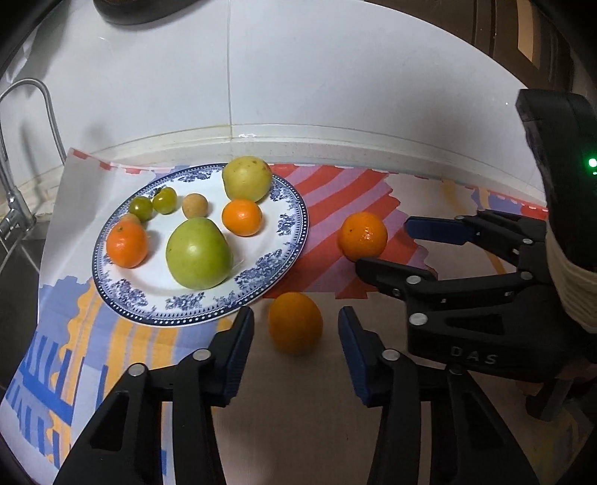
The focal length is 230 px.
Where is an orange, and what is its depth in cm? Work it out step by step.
Location: (295, 322)
Opposite edges: (268, 325), (323, 321)
Size in pixels = √((323 − 268)² + (325 − 321)²) = 55 px
Real size ≈ 3.1 cm
Depth = focal length × real size ÷ size in pixels = 230 × 3.1 ÷ 55 = 13.0 cm
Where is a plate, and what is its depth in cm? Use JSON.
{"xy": [291, 238], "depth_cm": 18.5}
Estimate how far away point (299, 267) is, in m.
0.181
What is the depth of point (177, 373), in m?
0.063
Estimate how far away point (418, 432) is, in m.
0.039
